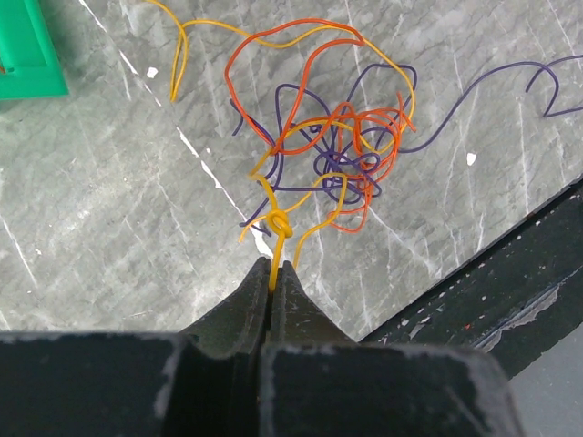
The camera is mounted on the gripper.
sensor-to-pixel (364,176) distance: 0.296 meters
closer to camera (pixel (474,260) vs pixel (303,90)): Pixel (303,90)
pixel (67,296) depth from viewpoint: 0.273 meters
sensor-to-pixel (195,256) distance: 0.285 meters
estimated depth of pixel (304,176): 0.288 meters
